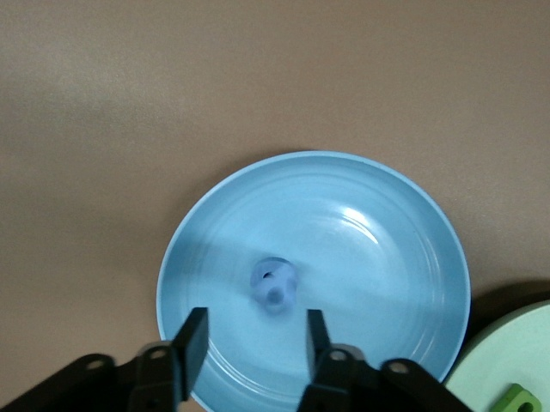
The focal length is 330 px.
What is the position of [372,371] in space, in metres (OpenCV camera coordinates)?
(0.033, 0.056, 0.115)

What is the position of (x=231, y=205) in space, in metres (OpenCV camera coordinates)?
(-0.029, -0.003, 0.211)

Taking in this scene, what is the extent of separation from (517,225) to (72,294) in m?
0.31

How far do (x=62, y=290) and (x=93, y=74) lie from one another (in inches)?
5.82

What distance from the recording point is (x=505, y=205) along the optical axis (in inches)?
8.92

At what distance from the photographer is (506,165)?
223mm

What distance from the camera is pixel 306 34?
0.21 metres

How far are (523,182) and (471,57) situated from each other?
9.1 cm

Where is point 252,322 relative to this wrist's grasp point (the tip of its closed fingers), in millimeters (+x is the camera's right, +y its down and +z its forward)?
(-7, 16, 67)

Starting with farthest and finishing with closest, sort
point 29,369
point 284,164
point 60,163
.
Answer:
point 29,369 > point 60,163 > point 284,164

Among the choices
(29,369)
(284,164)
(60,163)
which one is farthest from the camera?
(29,369)

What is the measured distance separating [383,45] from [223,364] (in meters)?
0.24

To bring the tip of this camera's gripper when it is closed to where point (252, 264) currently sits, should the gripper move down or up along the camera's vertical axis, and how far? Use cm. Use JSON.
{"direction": "up", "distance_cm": 2.5}

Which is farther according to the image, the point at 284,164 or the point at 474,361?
the point at 474,361

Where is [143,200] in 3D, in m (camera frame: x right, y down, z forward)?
(-0.090, -0.006, 0.222)

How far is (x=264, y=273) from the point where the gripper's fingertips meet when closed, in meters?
0.06

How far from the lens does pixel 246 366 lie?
23.4 centimetres

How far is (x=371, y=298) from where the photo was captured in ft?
0.76

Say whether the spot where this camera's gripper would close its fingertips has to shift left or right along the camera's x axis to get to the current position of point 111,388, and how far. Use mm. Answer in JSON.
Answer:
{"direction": "left", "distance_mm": 42}

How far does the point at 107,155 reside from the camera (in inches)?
8.56

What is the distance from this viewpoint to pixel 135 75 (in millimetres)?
210

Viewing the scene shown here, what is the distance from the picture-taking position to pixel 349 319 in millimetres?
232

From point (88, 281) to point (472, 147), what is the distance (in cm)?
27.7

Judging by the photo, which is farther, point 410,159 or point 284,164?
point 410,159

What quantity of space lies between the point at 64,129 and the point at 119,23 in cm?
7.6

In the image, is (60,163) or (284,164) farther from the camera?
(60,163)

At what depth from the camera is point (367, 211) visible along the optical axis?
0.716 ft
